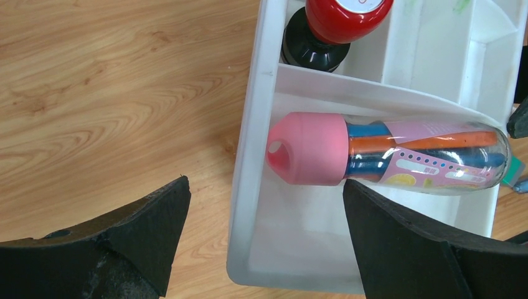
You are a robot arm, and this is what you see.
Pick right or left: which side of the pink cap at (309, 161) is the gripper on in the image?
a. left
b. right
a.
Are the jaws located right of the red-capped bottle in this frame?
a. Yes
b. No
b.
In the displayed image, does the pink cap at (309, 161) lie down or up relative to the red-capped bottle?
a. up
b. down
b.
